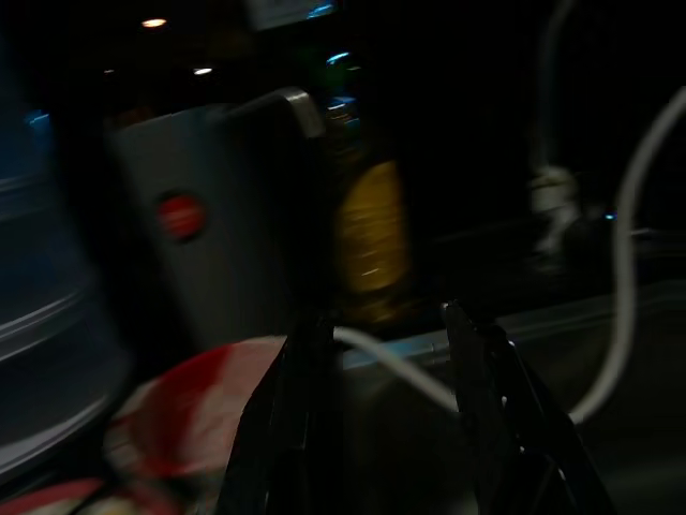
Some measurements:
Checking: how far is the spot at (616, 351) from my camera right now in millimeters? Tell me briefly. 441 mm from the camera.
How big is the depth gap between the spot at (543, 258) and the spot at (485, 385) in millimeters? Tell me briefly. Close to 427 mm.
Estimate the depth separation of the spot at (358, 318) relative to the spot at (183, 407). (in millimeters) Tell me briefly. Roughly 176 mm.
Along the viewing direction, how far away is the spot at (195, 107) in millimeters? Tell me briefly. 359 mm.
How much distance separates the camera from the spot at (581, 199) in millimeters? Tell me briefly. About 438 mm.
